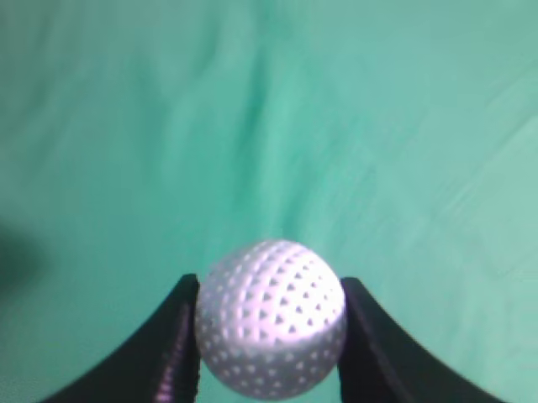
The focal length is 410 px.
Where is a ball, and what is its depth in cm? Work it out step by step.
Pixel: (270, 315)
Edges: (195, 320), (345, 320)
Apparent size = 345 - 195 = 150 px
Real size: about 3.5 cm
Distance = focal length * real size / apparent size = 410 * 3.5 / 150 = 9.6 cm
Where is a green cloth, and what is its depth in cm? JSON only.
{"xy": [178, 132], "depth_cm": 27.9}
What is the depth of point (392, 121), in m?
0.287
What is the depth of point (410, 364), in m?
0.075
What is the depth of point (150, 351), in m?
0.077
